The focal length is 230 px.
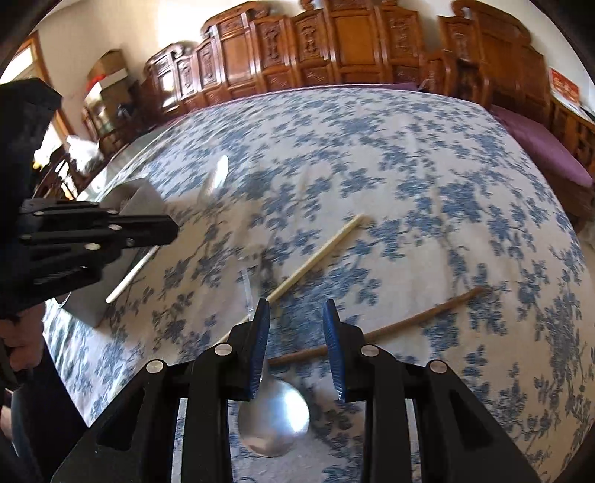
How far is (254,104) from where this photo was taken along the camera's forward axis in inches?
21.05

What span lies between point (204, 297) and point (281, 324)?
0.072m

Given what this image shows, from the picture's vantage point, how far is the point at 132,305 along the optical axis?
0.189m

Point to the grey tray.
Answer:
(86,308)

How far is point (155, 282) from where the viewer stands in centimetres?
20.1

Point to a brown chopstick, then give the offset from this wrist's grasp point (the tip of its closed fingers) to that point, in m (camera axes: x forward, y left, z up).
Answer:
[409, 323], offset (0.002, -0.073, -0.011)

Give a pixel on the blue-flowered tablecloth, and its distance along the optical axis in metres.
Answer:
(372, 167), 0.241 metres

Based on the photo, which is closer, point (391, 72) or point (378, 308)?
point (378, 308)

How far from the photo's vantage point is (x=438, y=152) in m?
0.240

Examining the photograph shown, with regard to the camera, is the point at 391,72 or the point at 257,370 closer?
the point at 257,370

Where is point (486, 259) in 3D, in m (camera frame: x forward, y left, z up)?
(0.141, -0.158, -0.007)

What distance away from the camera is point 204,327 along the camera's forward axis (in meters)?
0.161

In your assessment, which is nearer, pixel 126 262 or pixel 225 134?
pixel 126 262

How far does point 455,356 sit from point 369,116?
0.381 metres

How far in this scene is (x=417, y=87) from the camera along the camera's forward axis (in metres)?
0.759

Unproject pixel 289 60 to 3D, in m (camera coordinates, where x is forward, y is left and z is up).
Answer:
(0.937, 0.038, 1.052)

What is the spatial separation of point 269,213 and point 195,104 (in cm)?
163.5

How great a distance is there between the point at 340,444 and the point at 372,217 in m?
0.177

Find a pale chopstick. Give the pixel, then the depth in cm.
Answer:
[316,256], 17.6 cm

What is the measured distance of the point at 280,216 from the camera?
21.8 cm

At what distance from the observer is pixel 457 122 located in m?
0.297
